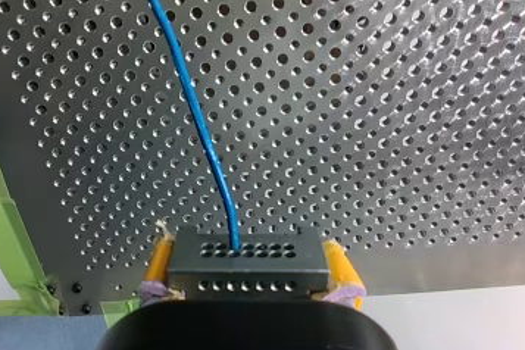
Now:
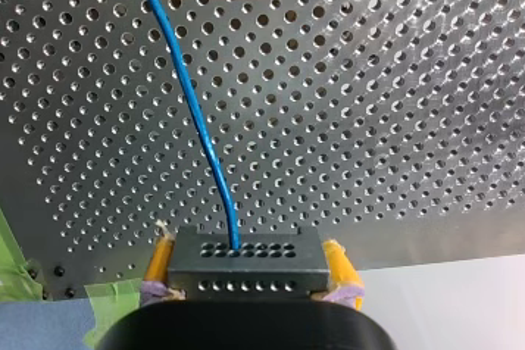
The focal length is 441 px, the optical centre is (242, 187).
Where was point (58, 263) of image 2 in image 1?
[76, 280]
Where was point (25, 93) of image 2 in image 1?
[56, 120]
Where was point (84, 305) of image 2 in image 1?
[99, 321]
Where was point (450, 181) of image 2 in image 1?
[458, 213]
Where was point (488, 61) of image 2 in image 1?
[496, 101]
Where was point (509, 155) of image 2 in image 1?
[515, 189]
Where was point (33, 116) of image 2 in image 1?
[61, 141]
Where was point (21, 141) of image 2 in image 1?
[49, 164]
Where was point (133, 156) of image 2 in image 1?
[154, 181]
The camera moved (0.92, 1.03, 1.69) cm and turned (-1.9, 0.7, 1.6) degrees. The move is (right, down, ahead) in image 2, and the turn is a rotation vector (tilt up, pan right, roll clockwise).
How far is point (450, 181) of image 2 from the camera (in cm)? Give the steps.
Same point in image 1: (458, 213)
Lens distortion: small
With the camera's turn undone = (458, 213) rotated by (1.9, -0.7, -1.6) degrees = (452, 192)
Disparity in y = 192 − 181 = 11 px
Pixels from centre = 192 − 187 = 5 px
Depth = (focal length × move down − pixels from centre × move ahead) ÷ disparity = (441 × 1.03 − 5 × 1.69) ÷ 11 = (454.23 − 8.45) ÷ 11 = 445.78 ÷ 11 = 40.5 cm
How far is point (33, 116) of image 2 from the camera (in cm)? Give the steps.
Same point in image 1: (61, 141)
Lens distortion: small
With the camera's turn undone = (61, 141) rotated by (1.9, -0.7, -1.6) degrees = (53, 131)
Disparity in x = 53 − 33 = 20 px
Pixels from centre = 53 − 242 = -189 px
Depth = (focal length × move right − pixels from centre × move ahead) ÷ disparity = (441 × 0.92 − (-189) × 1.69) ÷ 20 = (405.72 − (-319.41)) ÷ 20 = 725.13 ÷ 20 = 36.3 cm
